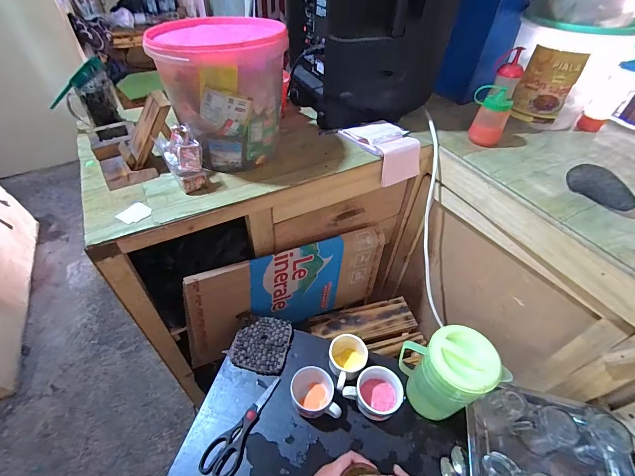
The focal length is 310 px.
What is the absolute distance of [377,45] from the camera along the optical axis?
0.689m

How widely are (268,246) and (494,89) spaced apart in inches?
25.30

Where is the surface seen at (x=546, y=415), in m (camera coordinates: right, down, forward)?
(0.407, 0.317, 0.567)

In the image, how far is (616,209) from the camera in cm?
62.5

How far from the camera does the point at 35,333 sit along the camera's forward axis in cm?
150.8

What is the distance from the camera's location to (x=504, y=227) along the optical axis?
2.329 feet

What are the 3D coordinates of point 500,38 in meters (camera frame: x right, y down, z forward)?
(0.484, -0.527, 0.850)

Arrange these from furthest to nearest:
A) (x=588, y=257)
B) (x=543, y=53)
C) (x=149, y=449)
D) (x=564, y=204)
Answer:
(x=149, y=449), (x=543, y=53), (x=564, y=204), (x=588, y=257)

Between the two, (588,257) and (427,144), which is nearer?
(588,257)

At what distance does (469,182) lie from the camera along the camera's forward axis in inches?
29.27

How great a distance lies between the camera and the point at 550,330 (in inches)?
28.29

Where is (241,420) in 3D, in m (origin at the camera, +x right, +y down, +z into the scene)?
(-0.150, 0.357, 0.606)

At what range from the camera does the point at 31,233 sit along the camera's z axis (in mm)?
1895

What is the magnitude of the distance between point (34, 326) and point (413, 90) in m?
1.993

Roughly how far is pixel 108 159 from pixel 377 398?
75.2 centimetres

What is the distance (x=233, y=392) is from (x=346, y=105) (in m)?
0.710

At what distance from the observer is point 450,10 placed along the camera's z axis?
0.689m

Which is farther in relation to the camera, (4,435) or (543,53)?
(4,435)

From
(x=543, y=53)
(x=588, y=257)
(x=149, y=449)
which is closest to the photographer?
(x=588, y=257)

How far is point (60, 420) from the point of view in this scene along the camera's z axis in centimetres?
123.6

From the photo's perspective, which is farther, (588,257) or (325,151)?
(325,151)

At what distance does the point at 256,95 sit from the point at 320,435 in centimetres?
66.1

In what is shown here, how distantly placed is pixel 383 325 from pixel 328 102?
611 millimetres
